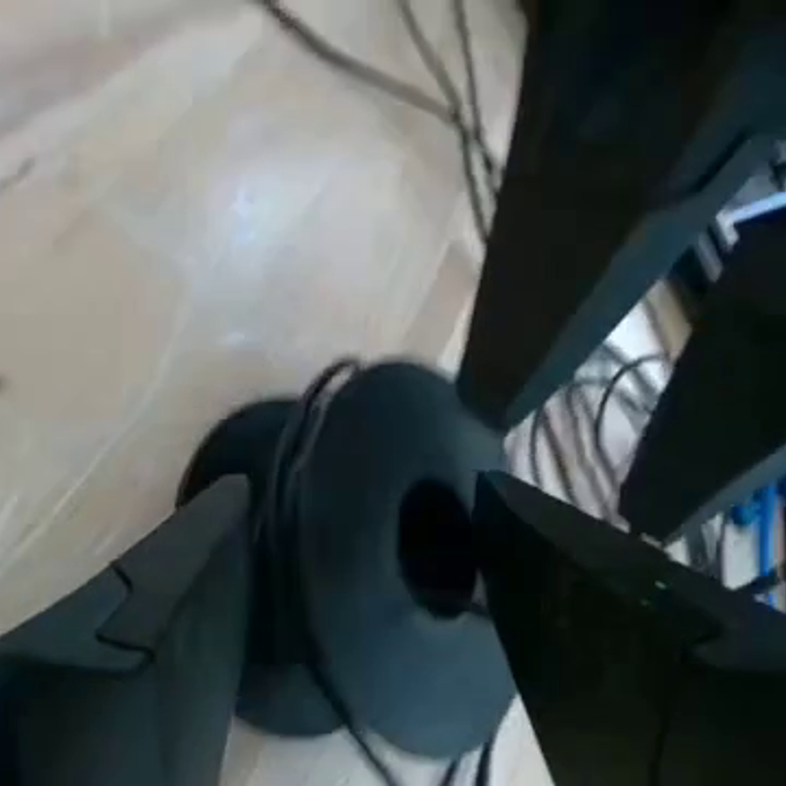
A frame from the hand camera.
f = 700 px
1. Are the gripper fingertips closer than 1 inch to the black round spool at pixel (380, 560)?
yep
